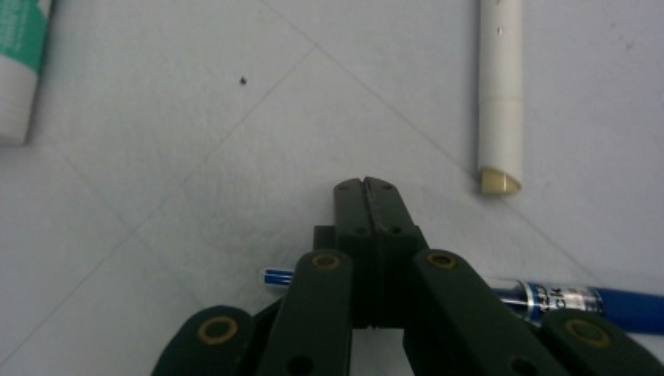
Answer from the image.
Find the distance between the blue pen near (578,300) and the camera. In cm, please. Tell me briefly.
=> Maybe 8.4 centimetres.
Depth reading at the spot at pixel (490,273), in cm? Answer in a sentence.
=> I'd estimate 10.7 centimetres.
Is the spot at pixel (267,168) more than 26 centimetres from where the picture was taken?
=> no
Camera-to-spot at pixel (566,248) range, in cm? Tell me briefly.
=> Maybe 10.6 centimetres.
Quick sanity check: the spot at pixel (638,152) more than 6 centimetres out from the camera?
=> yes
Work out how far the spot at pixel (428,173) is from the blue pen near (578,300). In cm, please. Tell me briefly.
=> About 5.3 centimetres, straight-line.
